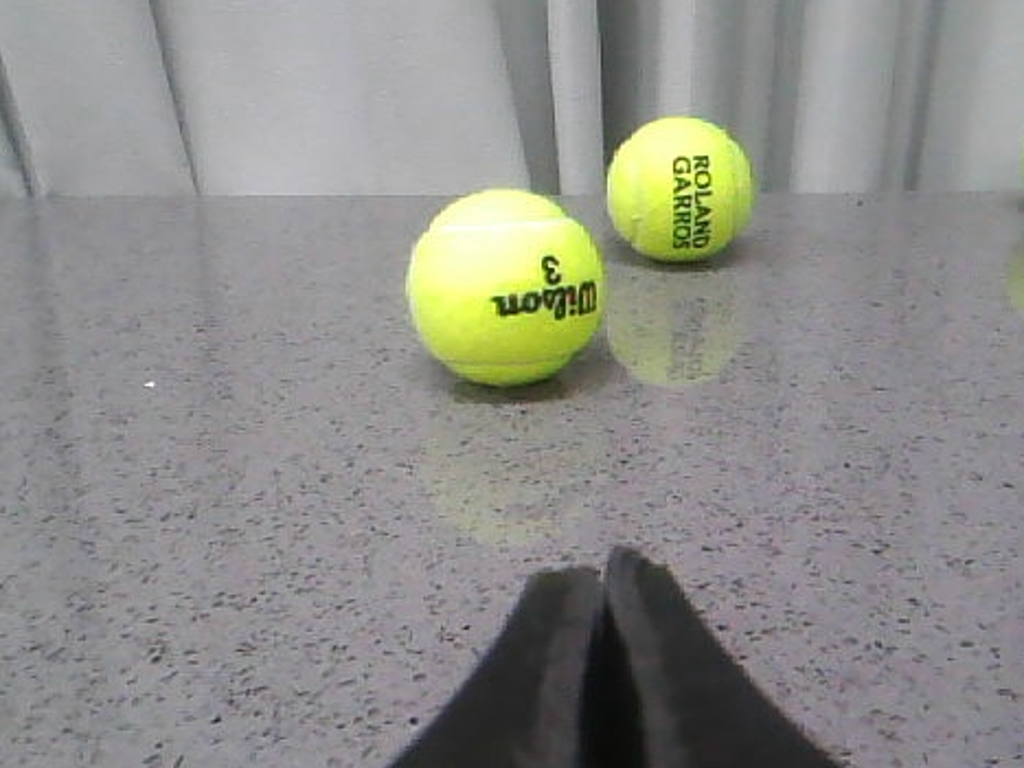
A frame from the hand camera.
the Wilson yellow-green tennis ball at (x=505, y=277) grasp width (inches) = 2.6
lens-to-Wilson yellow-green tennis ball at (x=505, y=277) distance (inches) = 13.7
